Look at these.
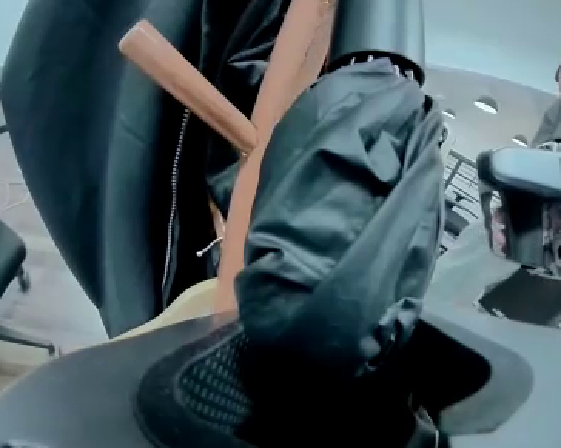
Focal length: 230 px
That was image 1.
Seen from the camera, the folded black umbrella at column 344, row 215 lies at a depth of 80 mm.
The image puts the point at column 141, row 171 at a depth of 176 mm.
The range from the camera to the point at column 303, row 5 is 99 mm.
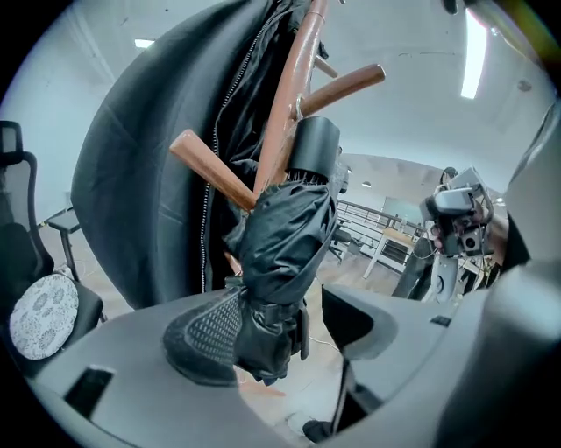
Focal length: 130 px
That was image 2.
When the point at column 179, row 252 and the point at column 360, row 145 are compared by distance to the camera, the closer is the point at column 179, row 252.
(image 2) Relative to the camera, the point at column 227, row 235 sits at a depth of 174 mm.
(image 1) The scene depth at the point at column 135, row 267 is 221 mm.
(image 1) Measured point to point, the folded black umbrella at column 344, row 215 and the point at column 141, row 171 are 169 mm apart.
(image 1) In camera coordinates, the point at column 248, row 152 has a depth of 149 mm.
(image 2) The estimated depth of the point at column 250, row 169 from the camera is 151 mm.
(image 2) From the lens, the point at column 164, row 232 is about 114 mm away.
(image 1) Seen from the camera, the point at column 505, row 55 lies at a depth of 1888 mm.
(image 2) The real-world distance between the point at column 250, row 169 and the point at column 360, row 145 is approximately 4489 mm.
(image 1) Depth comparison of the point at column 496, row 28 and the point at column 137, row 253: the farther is the point at column 496, row 28.
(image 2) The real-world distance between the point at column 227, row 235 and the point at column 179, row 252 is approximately 64 mm.
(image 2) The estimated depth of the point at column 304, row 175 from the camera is 110 mm.
